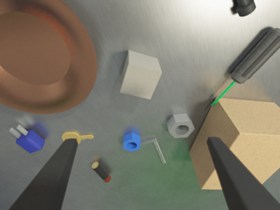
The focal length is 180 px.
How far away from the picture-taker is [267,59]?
19.0 centimetres

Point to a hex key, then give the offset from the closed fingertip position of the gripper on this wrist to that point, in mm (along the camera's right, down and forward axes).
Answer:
(156, 146), offset (26, 43, 168)

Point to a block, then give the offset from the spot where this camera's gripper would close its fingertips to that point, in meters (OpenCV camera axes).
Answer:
[140,75], offset (-0.002, -0.054, 0.053)

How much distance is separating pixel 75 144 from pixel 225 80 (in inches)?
7.67

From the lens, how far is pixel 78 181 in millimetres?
353

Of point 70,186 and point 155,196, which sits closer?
point 70,186

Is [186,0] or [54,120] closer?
[186,0]

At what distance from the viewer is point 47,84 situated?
21.1 cm

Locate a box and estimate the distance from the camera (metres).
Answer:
[242, 136], 0.193 metres

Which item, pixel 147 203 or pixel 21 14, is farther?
pixel 147 203

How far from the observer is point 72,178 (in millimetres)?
344

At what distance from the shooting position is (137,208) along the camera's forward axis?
1.452ft

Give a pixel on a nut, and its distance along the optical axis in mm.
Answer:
(181, 129), 267 mm

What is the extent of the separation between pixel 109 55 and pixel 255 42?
0.162 metres

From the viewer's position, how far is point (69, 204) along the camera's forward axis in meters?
0.409

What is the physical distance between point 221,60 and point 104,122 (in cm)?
17.4

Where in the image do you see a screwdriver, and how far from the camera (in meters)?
[255, 59], 0.192 meters

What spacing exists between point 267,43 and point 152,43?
118mm

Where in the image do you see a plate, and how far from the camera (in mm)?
[44,57], 191 mm

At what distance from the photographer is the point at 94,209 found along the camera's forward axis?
434 millimetres

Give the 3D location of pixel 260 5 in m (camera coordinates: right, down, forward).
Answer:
(0.117, -0.098, 0.174)

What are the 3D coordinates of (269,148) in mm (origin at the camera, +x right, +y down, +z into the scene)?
(151, 51, 209)

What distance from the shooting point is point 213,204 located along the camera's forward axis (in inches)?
17.73
